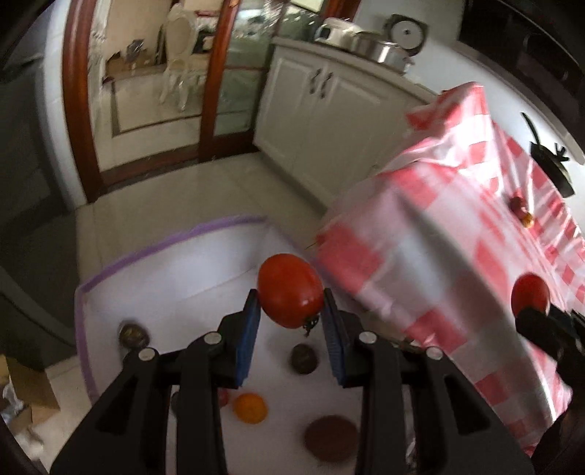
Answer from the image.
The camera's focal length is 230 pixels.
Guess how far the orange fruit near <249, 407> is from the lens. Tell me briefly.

The camera is 19.3 cm from the orange fruit near <249, 407>.

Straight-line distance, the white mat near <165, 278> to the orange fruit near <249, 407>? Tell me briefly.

I'd say 17.8 cm.

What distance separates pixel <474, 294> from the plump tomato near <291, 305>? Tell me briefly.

About 14.6 cm, straight-line.

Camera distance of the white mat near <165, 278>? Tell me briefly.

Looks like 23.6 cm.

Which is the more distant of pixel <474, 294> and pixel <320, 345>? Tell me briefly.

pixel <320, 345>

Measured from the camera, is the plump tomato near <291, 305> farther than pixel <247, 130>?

no

